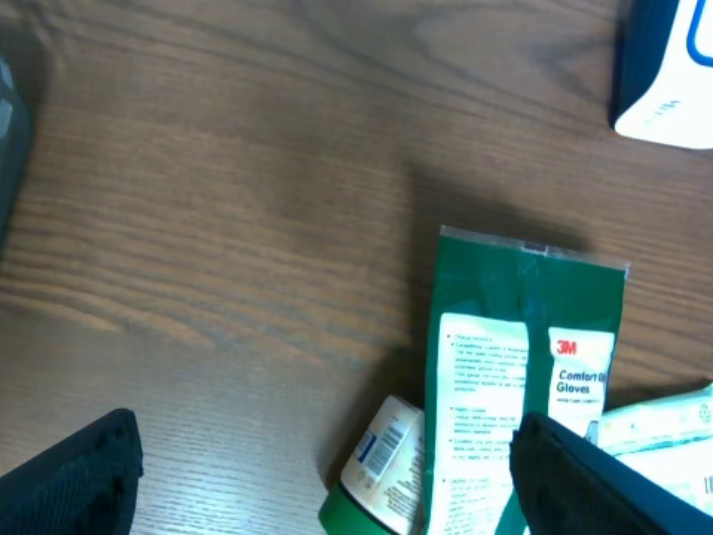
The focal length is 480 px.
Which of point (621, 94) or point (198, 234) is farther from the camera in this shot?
point (621, 94)

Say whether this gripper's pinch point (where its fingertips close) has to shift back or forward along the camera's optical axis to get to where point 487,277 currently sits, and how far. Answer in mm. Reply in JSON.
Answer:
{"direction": "forward", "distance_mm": 164}

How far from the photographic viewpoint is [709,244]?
369 mm

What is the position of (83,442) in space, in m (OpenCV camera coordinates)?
(-0.045, 0.029, 0.076)

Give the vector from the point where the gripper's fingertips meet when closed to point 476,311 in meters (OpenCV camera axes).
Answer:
(0.068, -0.011, 0.157)

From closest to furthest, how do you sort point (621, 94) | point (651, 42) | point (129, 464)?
point (129, 464) → point (651, 42) → point (621, 94)

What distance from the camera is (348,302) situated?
0.326m

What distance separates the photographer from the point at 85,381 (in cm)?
29.5

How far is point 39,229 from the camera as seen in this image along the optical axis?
0.990 feet

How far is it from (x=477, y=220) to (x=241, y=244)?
0.541ft

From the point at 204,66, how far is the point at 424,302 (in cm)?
22.6

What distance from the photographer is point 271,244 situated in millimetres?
323

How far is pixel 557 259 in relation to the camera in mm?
283

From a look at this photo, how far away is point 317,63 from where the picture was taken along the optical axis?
0.345 metres

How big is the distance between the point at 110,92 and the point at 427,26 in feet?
0.764

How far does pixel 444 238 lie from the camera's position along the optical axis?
249mm

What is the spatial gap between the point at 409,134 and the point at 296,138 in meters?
0.081

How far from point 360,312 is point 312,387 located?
0.191ft

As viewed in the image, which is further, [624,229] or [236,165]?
[624,229]

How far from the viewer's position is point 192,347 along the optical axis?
0.307 m

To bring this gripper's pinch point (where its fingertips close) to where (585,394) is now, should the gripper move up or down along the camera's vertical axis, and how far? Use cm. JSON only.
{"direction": "down", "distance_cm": 3.8}

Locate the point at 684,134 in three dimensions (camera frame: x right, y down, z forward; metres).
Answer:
(0.234, -0.095, 0.360)

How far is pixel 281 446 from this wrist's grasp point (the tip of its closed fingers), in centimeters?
23.1

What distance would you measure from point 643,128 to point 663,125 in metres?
0.011

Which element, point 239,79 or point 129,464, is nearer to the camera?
point 129,464

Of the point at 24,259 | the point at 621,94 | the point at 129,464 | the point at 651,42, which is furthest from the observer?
the point at 621,94

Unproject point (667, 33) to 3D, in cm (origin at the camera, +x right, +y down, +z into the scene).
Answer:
(19.4, -14.7, 31.4)
